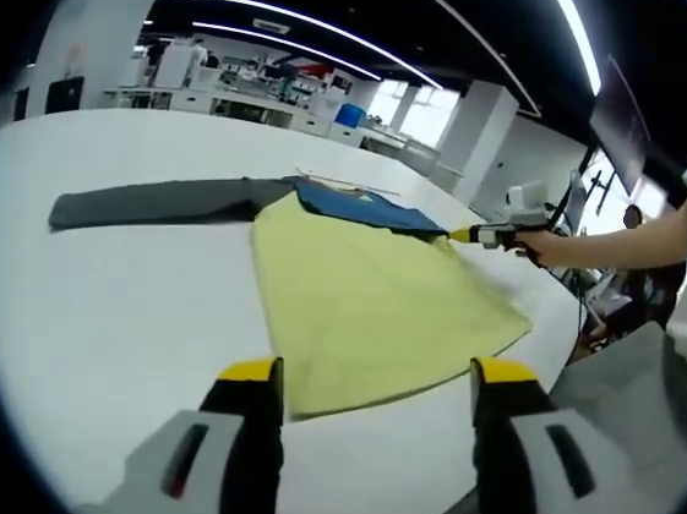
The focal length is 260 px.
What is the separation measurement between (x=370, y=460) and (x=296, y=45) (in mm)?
7152

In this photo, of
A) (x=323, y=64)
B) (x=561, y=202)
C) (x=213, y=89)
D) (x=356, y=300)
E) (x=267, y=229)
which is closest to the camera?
(x=356, y=300)

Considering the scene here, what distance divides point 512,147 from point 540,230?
5.506m

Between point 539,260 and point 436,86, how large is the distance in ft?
21.142

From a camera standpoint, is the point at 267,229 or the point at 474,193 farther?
the point at 474,193

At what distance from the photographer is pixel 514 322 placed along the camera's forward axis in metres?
0.319

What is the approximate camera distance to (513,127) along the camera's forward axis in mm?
4155

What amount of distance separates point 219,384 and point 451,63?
565.9 cm

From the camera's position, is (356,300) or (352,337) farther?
(356,300)

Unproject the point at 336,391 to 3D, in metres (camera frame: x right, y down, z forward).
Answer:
(-0.007, 0.094, 0.165)

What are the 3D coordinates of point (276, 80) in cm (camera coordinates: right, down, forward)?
(-163.3, -390.8, 467.5)

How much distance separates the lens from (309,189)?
1.465 ft

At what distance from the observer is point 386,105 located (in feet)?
19.898

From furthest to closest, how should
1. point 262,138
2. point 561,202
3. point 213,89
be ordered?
point 213,89, point 561,202, point 262,138

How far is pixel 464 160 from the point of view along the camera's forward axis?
12.855 ft

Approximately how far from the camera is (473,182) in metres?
4.193

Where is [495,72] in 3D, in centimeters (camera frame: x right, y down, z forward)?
(257.4, -329.2, 311.3)

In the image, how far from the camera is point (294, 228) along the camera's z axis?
12.83 inches

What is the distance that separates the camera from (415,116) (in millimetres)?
5623

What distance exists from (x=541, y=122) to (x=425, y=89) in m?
3.059

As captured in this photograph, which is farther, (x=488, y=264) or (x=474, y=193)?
(x=474, y=193)

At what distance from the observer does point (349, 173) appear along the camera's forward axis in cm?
68.8

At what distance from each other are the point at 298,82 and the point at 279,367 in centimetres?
641.1
